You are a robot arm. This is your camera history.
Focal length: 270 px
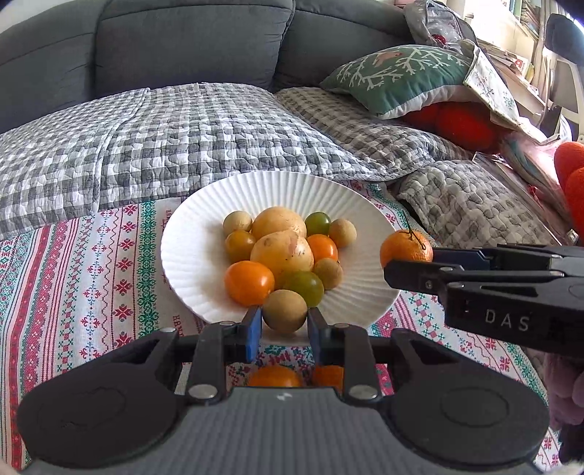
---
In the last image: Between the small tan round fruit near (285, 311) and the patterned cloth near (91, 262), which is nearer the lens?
the small tan round fruit
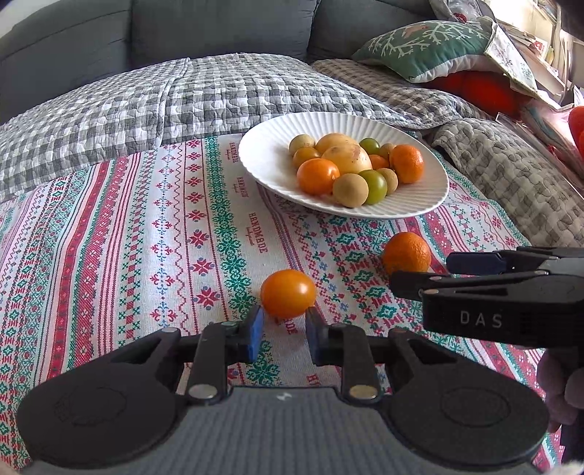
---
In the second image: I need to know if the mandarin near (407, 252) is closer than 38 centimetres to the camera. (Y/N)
Y
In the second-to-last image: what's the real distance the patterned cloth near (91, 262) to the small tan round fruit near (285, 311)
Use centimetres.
21.0 centimetres
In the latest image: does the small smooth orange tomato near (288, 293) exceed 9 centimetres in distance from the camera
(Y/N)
Y
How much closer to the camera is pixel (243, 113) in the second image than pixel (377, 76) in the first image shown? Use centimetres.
10.0 centimetres
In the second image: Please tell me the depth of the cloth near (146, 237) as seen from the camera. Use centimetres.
20.8 centimetres
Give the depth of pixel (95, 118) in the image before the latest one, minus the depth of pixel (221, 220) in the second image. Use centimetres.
16.8 centimetres
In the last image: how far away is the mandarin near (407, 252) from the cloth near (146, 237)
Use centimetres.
20.5 centimetres
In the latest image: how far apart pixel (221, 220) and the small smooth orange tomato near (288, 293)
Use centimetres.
11.2 centimetres
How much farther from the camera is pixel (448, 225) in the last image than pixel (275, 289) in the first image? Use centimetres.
3.6 centimetres
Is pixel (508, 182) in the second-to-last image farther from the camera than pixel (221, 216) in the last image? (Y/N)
Y
